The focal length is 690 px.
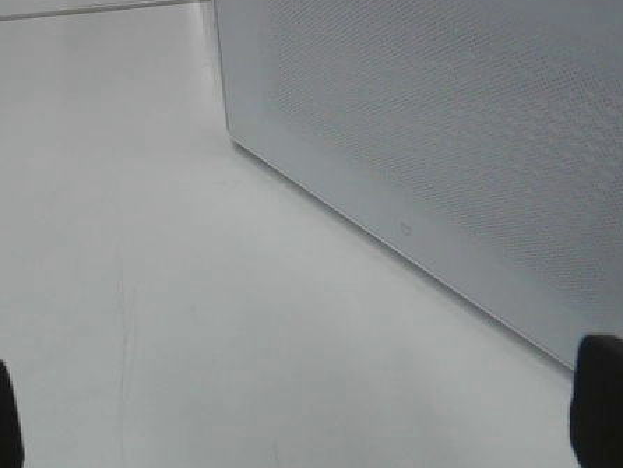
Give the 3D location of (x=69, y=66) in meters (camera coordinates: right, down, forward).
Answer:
(-0.222, -0.154, 0.630)

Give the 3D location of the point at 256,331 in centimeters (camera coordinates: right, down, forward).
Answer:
(-3.5, 6.2, 43.5)

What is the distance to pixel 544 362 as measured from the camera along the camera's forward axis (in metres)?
0.420

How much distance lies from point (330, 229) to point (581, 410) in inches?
14.75

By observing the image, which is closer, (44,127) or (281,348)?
(281,348)

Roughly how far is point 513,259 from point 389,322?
0.297ft

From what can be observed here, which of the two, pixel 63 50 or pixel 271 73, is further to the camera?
pixel 63 50

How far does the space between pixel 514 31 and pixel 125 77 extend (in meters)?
0.406

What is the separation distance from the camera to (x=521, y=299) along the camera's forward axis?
41.0cm

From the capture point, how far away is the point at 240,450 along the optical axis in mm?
383

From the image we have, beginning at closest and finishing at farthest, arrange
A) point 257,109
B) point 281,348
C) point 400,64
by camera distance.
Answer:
1. point 400,64
2. point 281,348
3. point 257,109

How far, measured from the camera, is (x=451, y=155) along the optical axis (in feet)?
1.241

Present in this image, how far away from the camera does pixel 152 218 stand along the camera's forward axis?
500 millimetres

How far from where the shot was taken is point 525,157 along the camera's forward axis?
1.121ft

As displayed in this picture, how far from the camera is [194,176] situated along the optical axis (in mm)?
530

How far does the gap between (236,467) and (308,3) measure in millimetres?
262

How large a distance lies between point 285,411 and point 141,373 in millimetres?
91

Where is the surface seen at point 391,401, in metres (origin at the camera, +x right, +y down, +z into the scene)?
(0.046, 0.097, 0.402)

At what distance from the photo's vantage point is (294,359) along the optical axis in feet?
1.380

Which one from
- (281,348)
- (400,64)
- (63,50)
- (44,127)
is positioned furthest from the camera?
(63,50)

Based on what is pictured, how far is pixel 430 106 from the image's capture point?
37.0cm

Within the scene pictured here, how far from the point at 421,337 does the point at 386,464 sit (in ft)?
0.283
